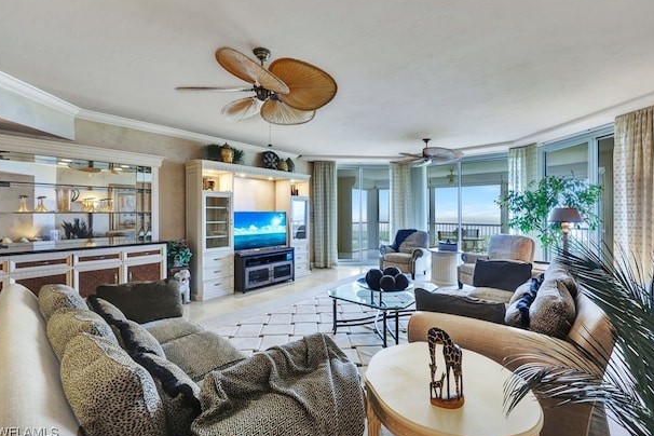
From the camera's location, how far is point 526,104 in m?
3.44

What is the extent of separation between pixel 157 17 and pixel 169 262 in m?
3.24

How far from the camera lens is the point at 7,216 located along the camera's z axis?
318 cm

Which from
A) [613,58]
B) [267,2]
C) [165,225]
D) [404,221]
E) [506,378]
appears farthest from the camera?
[404,221]

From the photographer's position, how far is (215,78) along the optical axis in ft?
8.79

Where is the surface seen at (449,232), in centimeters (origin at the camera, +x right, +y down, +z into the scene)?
(280, 33, 682)

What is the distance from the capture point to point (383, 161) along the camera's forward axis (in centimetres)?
674

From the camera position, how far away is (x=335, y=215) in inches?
271

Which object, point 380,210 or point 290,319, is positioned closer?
point 290,319

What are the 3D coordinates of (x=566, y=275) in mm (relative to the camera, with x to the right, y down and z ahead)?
(1591, 384, 1979)

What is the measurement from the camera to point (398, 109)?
3.57 m

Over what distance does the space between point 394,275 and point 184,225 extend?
10.9 feet

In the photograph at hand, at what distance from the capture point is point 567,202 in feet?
13.9

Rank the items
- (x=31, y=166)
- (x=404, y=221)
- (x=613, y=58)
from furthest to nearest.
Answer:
1. (x=404, y=221)
2. (x=31, y=166)
3. (x=613, y=58)

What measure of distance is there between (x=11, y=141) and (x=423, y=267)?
19.6 feet

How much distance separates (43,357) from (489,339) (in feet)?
6.50

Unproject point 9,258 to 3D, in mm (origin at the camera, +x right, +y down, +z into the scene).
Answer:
(-3037, 386, 2882)

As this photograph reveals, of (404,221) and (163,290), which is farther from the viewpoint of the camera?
(404,221)

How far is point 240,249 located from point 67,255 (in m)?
2.26

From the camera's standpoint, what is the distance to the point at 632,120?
346 centimetres

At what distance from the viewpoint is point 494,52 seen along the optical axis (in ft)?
7.50

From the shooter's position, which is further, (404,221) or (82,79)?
(404,221)

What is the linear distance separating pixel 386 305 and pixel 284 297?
2.13 metres
